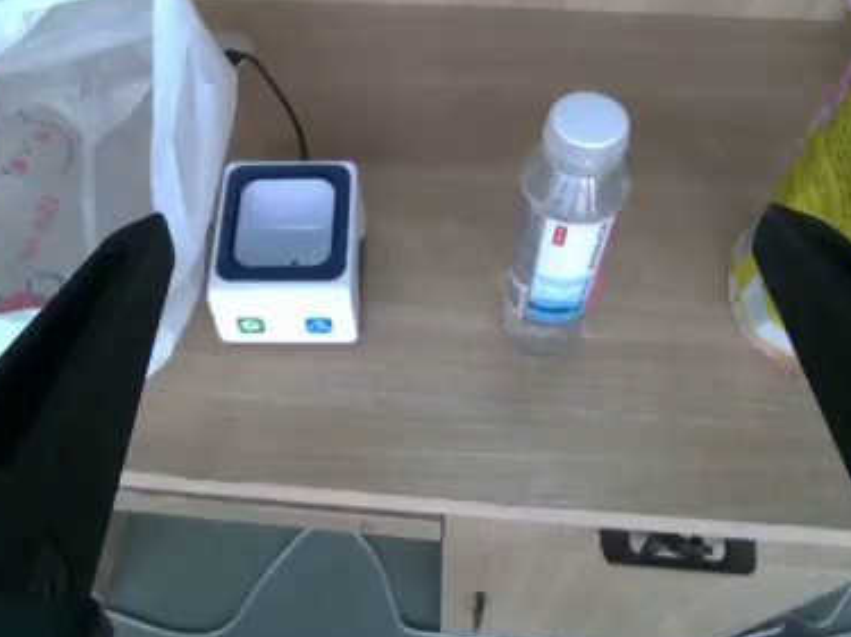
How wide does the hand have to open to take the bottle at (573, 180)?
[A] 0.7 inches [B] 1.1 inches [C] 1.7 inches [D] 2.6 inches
C
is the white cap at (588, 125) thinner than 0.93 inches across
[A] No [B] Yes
A
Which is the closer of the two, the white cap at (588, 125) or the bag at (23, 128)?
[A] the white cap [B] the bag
A
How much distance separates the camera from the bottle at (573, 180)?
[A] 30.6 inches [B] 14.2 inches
B
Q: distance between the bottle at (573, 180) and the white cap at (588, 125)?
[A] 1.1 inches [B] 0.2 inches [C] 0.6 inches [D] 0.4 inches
A
